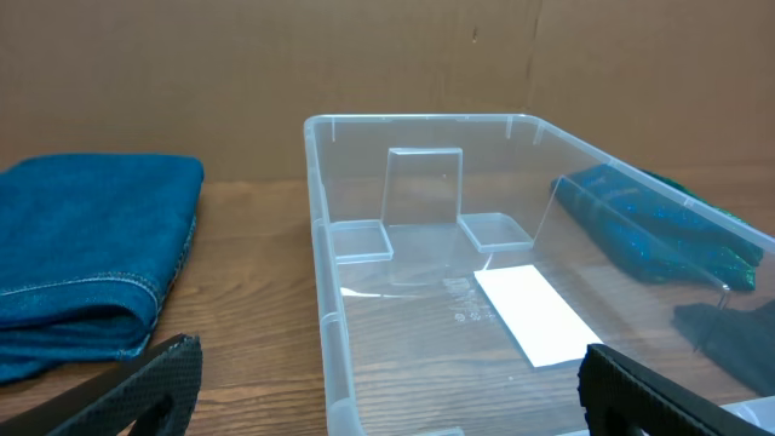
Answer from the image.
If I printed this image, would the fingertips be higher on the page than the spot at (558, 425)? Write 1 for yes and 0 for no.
1
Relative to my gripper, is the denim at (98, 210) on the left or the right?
left
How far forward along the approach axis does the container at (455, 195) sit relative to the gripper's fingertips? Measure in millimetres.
379mm
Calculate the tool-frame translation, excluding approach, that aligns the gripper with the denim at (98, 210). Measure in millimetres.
left: 287mm / down: 89mm
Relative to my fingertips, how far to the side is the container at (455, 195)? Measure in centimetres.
right: 8.1cm
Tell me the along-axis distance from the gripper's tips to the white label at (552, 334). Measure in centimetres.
19.1cm
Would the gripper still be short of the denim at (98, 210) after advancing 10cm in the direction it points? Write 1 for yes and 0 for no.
1
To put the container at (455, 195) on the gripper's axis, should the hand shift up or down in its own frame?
down
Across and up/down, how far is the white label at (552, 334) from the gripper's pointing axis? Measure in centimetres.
right: 14.2cm / down: 16.8cm
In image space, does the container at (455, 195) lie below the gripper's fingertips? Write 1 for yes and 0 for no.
0
